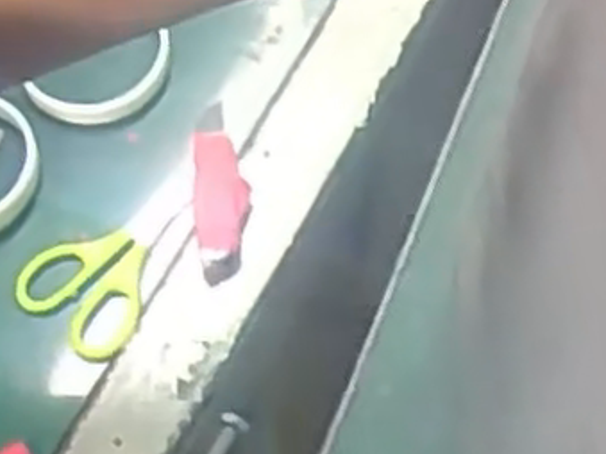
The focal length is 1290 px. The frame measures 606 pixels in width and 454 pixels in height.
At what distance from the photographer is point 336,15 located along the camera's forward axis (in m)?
0.675

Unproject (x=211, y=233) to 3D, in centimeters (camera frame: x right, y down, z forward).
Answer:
(-4.5, 0.3, 64.1)

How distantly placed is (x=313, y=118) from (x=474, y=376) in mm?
181

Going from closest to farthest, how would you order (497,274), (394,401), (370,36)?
(497,274)
(394,401)
(370,36)

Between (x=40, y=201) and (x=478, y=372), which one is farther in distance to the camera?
(x=40, y=201)

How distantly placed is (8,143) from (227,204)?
0.129 m

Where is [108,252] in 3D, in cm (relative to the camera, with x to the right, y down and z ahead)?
(-9.8, 1.3, 64.5)

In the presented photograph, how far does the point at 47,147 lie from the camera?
0.686m

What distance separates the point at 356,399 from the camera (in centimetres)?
61.5

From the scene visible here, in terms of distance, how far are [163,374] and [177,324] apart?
0.025 meters

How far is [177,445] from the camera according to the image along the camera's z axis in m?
0.602

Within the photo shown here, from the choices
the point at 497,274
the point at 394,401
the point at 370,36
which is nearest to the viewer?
the point at 497,274

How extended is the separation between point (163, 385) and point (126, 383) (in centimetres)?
1.8

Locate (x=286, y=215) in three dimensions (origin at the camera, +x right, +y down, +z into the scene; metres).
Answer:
(-0.008, -0.006, 0.645)

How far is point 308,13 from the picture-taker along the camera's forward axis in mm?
681

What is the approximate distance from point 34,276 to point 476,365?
0.748 feet

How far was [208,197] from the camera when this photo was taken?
0.654 meters

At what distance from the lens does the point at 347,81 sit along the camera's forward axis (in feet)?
2.191

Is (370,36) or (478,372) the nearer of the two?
(478,372)

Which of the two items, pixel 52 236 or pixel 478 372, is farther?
pixel 52 236

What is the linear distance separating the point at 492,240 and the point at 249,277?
14.8 cm

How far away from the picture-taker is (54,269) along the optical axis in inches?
25.20

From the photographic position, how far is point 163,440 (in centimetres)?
60.2
